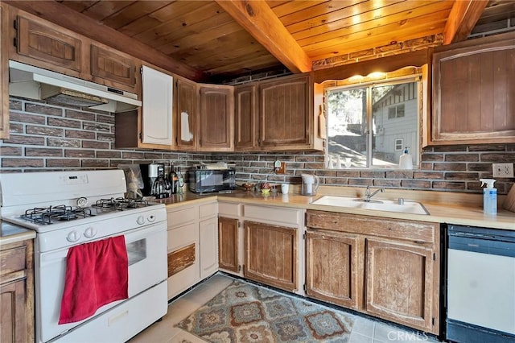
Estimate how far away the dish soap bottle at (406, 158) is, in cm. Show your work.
Edge pixels: (406, 146), (406, 169)
True span ~ 21.1 cm
Span in pixels = 169 - 146 = 23 px
Focal length ~ 250 px
Distance = focal length * true span / span in pixels = 250 * 21.1 / 23 = 229.3 cm
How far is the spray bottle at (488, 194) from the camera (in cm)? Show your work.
Edge pixels: (487, 178), (492, 215)
True span ~ 25.1 cm
Span in pixels = sqrt((492 - 487)**2 + (215 - 178)**2) = 37 px
Distance = focal length * true span / span in pixels = 250 * 25.1 / 37 = 169.6 cm
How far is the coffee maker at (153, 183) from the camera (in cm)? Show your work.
Edge pixels: (156, 163), (156, 197)
True span ~ 33.4 cm
Span in pixels = 197 - 163 = 34 px
Distance = focal length * true span / span in pixels = 250 * 33.4 / 34 = 245.6 cm
